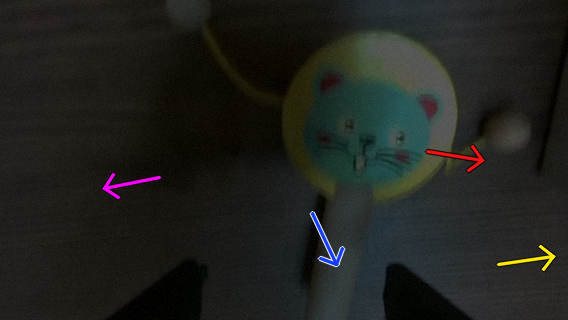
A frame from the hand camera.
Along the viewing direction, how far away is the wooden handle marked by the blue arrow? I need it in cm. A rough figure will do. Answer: Roughly 11 cm.
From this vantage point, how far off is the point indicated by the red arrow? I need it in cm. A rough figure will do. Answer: Roughly 11 cm.
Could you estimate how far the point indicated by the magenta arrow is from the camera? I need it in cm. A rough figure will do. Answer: Roughly 12 cm.
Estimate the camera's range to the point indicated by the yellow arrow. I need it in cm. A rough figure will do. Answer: Roughly 12 cm.
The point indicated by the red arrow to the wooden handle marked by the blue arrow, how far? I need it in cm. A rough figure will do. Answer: Roughly 6 cm.
